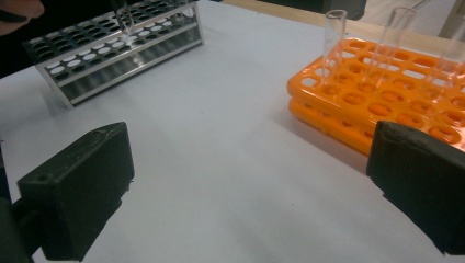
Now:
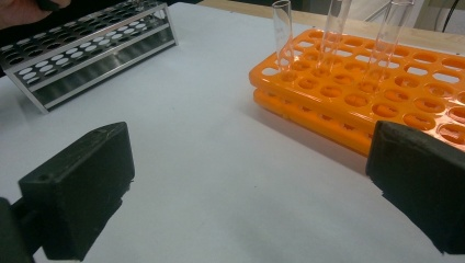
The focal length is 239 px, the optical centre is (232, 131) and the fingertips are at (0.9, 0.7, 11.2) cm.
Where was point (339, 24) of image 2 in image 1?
[395, 38]
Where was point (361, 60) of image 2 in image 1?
[409, 76]
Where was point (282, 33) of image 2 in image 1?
[331, 44]
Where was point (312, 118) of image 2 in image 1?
[353, 135]
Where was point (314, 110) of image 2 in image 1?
[355, 125]
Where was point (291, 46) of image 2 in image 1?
[338, 57]
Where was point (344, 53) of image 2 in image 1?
[392, 67]
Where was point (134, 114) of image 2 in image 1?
[159, 116]
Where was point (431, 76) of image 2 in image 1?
out of view
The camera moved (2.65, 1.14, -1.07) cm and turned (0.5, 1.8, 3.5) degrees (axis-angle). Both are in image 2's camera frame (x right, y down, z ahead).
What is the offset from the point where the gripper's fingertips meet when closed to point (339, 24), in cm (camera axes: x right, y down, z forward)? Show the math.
Same point in image 1: (395, 38)
Lens distortion: small
Without the rotation = (395, 38) rotated by (-0.5, -1.8, -3.5) degrees = (378, 33)
Parallax in x = 378 − 339 = 39 px
Pixels from centre = 378 − 232 = 146 px
Depth = (focal length × move right − pixels from centre × move ahead) ÷ parallax = (239 × 2.65 − 146 × (-1.07)) ÷ 39 = (633.35 − (-156.22)) ÷ 39 = 789.57 ÷ 39 = 20.2 cm
Right of the camera = (x − centre x) × depth ÷ focal length = (339 − 232) × 20.2 ÷ 239 = 9.0 cm
Down from the camera = (y − centre y) × depth ÷ focal length = (24 − 131) × 20.2 ÷ 239 = -9.0 cm
Offset = (right, down, depth) − fingertips = (9.0, -9.0, 20.2) − (0.9, 0.7, 11.2) = (8.1, -9.7, 9.0) cm
Between the fingers? no
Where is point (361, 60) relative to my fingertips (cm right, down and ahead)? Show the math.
Same point in image 1: (409, 76)
Lens distortion: small
Without the rotation = (409, 76) rotated by (-0.5, -1.8, -3.5) degrees = (394, 69)
Parallax in x = 394 − 361 = 33 px
Pixels from centre = 394 − 232 = 162 px
Depth = (focal length × move right − pixels from centre × move ahead) ÷ parallax = (239 × 2.65 − 162 × (-1.07)) ÷ 33 = (633.35 − (-173.34)) ÷ 33 = 806.69 ÷ 33 = 24.4 cm
Right of the camera = (x − centre x) × depth ÷ focal length = (361 − 232) × 24.4 ÷ 239 = 13.2 cm
Down from the camera = (y − centre y) × depth ÷ focal length = (60 − 131) × 24.4 ÷ 239 = -7.2 cm
Offset = (right, down, depth) − fingertips = (13.2, -7.2, 24.4) − (0.9, 0.7, 11.2) = (12.3, -7.9, 13.2) cm
Between the fingers? no
